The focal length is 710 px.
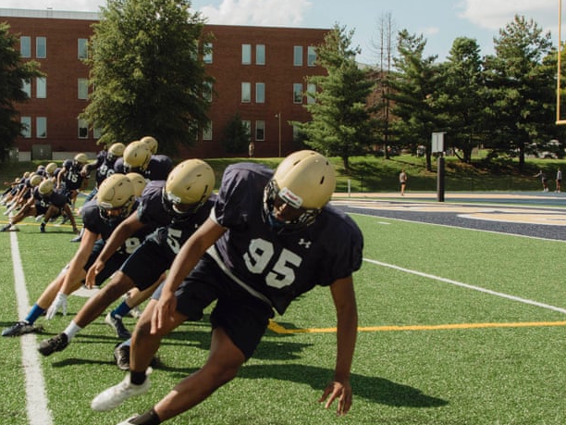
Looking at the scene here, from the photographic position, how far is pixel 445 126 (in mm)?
53989

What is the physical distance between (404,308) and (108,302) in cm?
347

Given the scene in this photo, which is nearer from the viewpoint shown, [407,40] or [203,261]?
[203,261]

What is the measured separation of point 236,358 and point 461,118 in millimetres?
53073

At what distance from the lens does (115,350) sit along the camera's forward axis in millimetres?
5234

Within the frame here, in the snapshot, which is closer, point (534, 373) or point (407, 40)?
point (534, 373)

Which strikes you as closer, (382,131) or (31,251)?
(31,251)

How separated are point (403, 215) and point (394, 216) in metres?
0.59

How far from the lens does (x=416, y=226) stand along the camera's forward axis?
17.8 m

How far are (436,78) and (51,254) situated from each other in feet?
156

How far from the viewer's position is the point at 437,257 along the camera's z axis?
11621 millimetres

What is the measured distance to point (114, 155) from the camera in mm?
10335

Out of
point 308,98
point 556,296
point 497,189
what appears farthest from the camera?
point 308,98

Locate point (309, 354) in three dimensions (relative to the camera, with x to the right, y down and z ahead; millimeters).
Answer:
(196, 1102, 5563)

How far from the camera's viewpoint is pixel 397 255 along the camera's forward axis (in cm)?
1193

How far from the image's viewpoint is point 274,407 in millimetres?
4258

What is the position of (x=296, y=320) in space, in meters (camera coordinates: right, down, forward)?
(0.12, 1.03, 6.79)

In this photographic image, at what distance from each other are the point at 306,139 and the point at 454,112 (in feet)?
36.8

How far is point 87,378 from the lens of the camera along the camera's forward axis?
470 centimetres

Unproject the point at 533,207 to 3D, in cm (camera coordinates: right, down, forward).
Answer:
(942, -19, 2790)

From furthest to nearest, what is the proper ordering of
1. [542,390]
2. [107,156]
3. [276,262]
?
1. [107,156]
2. [542,390]
3. [276,262]

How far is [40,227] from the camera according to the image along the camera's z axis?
1570 centimetres

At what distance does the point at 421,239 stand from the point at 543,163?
1938 inches
